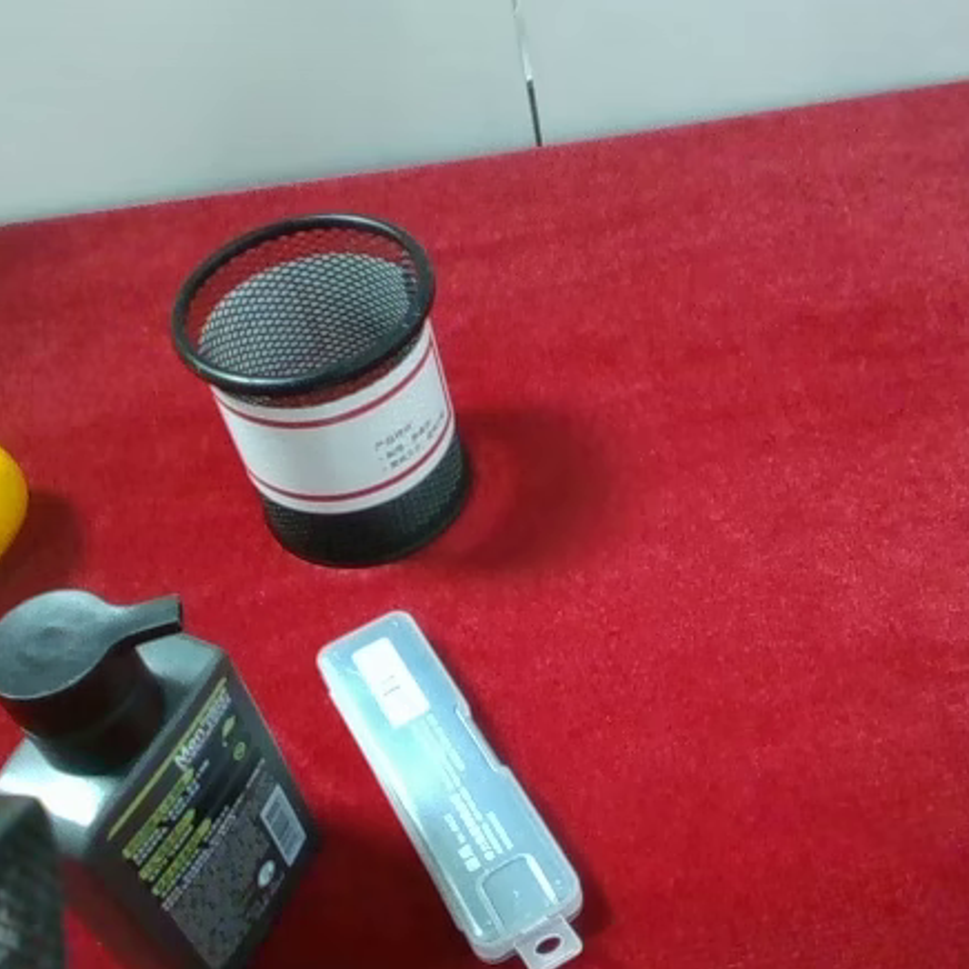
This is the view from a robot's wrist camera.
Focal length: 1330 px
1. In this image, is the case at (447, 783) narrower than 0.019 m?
nope
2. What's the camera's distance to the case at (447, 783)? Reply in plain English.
The z-distance from the camera to the case at (447, 783) is 0.408 m.
